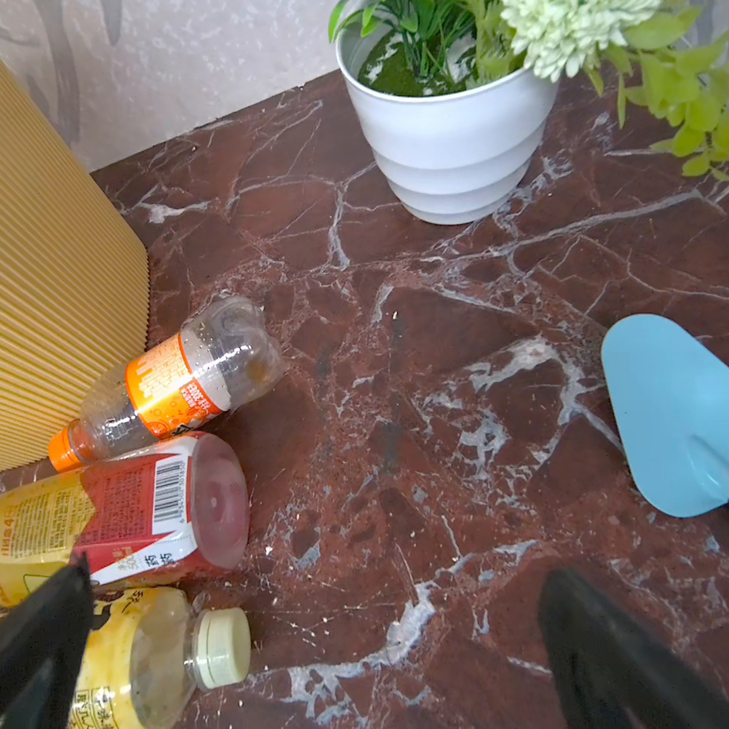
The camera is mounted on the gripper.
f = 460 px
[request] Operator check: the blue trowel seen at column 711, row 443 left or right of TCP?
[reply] Right
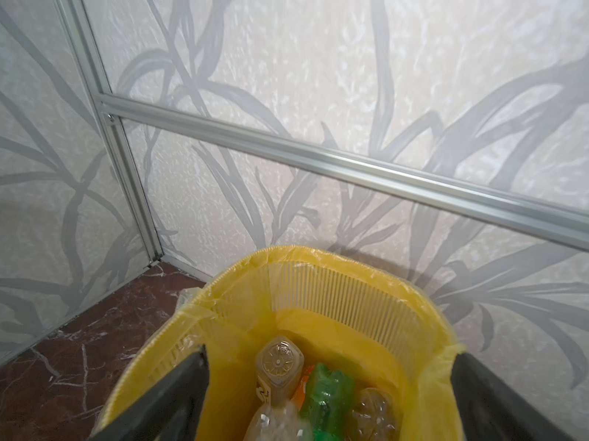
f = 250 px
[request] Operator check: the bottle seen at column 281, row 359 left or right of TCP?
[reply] Left
